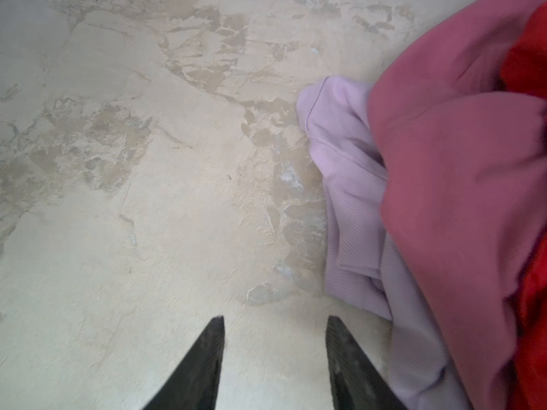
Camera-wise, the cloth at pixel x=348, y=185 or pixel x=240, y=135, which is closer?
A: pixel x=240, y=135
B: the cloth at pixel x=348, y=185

B

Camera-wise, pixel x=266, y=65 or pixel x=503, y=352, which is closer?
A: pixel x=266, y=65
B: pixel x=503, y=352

B

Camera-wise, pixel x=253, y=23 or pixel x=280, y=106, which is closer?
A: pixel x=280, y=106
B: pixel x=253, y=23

A

